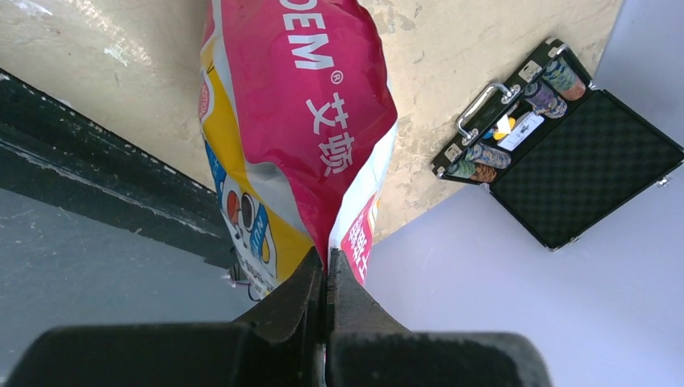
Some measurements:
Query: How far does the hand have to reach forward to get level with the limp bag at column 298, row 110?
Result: 50 mm
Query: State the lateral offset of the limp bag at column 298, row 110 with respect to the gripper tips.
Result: left by 14 mm
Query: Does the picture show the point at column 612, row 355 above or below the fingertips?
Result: below
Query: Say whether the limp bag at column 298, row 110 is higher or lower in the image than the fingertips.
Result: higher
